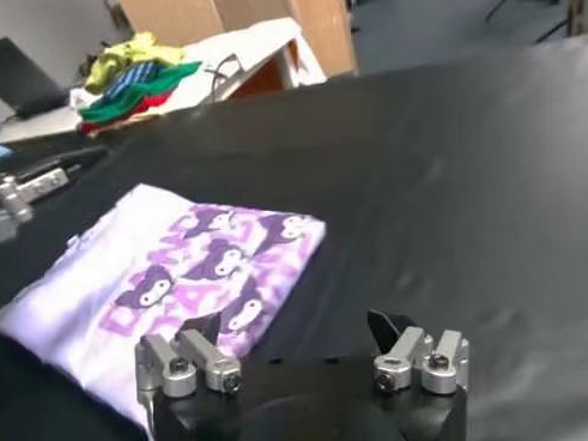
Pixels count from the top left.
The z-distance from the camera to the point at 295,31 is 46 inches.
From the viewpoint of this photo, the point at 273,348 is 10 inches away.
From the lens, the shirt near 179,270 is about 12 inches away.
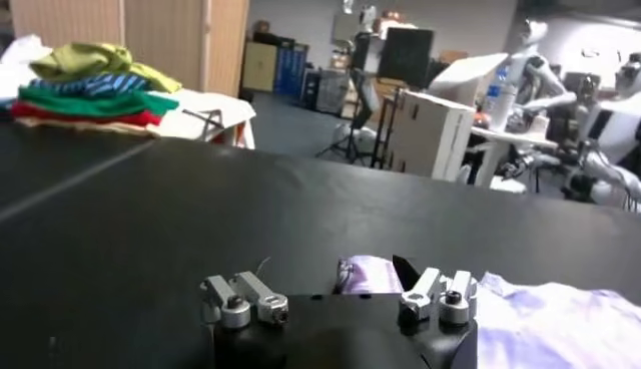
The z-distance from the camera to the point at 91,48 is 25 inches.
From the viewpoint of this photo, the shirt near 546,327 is 9 inches away.
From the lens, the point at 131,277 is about 10 inches away.
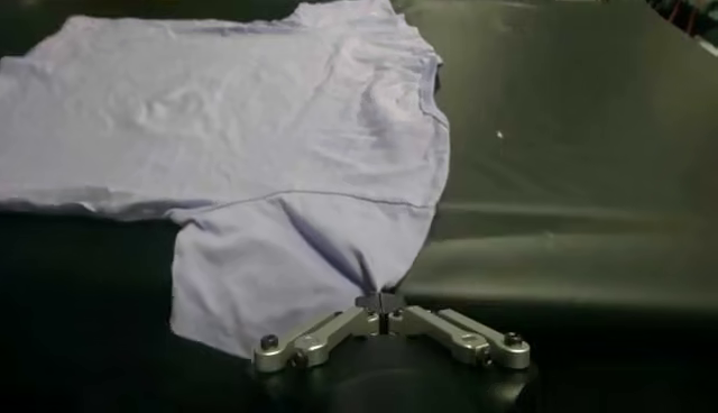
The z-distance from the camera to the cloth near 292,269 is 11 inches.
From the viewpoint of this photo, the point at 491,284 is 10 inches away.
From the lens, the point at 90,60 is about 19 inches away.
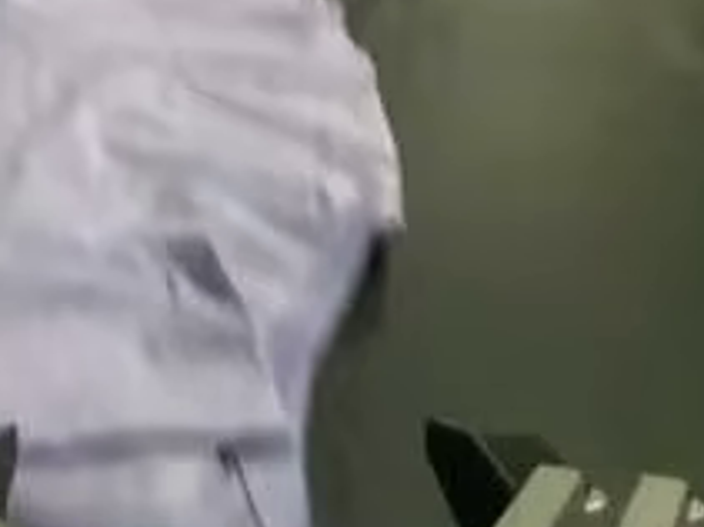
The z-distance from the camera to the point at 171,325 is 13 inches.
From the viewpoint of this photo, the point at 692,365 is 14 inches away.
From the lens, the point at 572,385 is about 13 inches away.
